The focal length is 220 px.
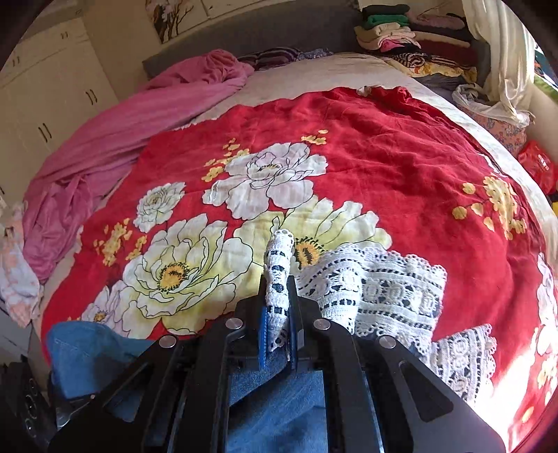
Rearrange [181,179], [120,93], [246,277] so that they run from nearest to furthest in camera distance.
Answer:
[246,277], [181,179], [120,93]

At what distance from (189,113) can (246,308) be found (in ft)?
2.72

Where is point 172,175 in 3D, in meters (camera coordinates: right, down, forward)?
(-0.209, -0.107, 0.385)

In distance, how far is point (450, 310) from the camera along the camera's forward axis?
117 mm

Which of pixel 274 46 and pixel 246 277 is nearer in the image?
pixel 246 277

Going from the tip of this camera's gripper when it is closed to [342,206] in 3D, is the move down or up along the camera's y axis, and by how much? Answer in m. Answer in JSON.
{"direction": "up", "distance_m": 0.061}

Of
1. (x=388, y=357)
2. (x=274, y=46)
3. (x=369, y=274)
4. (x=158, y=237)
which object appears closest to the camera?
(x=388, y=357)

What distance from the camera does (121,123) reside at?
1.683 feet

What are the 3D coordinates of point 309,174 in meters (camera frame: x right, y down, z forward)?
(0.040, -0.069, 0.262)

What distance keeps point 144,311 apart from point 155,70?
2449mm

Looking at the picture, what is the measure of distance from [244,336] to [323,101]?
488 millimetres

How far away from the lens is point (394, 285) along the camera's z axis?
0.13 m

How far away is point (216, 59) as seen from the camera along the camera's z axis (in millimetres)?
880

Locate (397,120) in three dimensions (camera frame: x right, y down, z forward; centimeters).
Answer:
(21.3, -19.2, 30.0)

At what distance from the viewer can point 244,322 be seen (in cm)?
8.1

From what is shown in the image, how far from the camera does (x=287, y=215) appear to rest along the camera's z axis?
22.9cm

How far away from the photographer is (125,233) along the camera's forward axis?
0.989ft

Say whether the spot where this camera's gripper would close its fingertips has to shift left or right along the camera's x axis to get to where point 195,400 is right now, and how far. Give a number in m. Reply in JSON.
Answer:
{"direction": "left", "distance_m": 0.023}

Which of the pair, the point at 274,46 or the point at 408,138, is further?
the point at 274,46

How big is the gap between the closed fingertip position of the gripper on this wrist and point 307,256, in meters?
0.07

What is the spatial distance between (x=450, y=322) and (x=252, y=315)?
0.489 feet

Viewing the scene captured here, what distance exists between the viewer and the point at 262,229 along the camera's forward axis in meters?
0.23

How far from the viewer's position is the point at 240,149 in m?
0.37

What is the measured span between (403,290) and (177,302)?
204 mm

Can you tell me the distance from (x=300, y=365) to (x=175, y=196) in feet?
1.02

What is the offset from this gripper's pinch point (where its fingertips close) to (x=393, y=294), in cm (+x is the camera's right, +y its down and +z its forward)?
(7.7, 0.7, -0.5)

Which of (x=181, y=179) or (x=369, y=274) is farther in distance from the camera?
(x=181, y=179)
